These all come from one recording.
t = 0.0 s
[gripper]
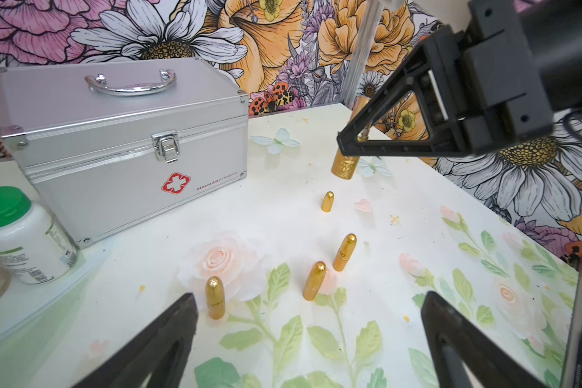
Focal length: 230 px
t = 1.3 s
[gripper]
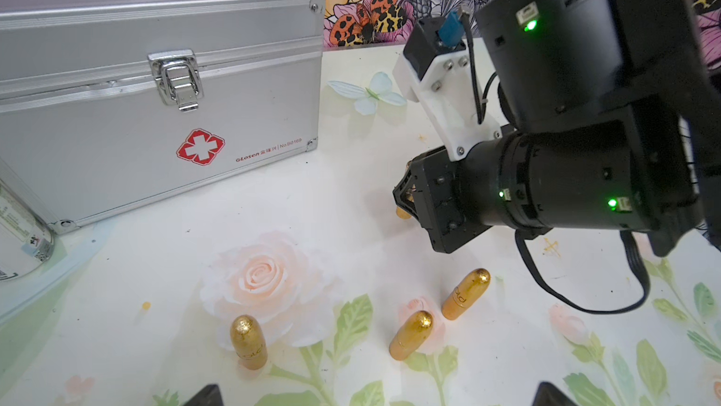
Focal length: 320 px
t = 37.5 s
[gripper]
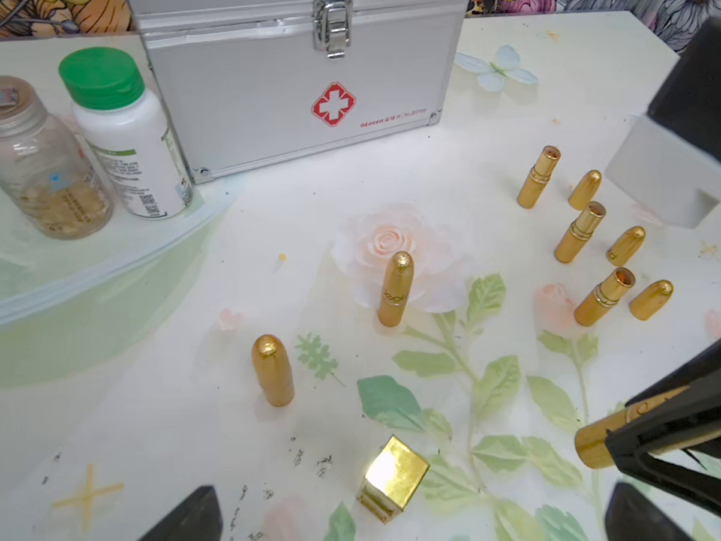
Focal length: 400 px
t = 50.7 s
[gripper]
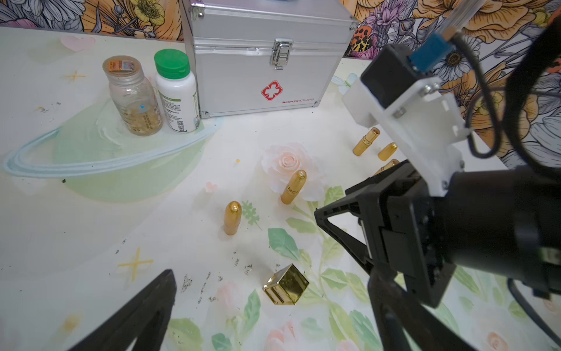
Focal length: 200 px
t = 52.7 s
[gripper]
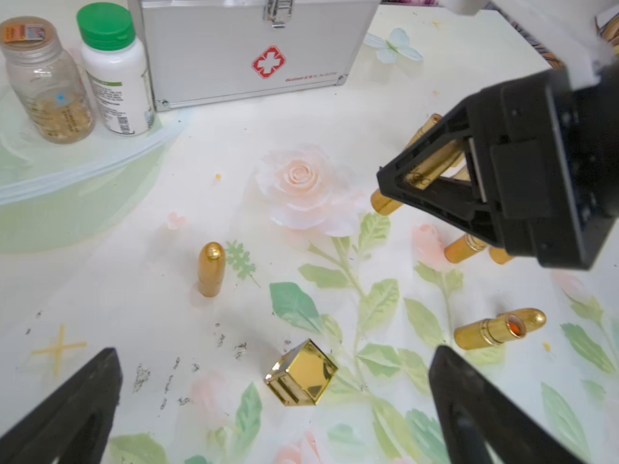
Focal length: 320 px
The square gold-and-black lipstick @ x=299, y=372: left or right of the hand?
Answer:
right
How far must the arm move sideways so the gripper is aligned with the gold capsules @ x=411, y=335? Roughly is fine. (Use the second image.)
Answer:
right by 2 centimeters
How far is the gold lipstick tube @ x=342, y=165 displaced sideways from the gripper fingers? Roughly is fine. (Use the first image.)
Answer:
right by 2 centimeters
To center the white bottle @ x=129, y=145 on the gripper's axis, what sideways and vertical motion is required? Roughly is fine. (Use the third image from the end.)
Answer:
left by 19 centimeters; up by 4 centimeters
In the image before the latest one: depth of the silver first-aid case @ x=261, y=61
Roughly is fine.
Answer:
approx. 30 centimeters
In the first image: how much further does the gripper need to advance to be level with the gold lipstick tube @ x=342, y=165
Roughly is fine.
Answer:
approx. 10 centimeters
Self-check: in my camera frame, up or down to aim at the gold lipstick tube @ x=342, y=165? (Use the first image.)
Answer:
up
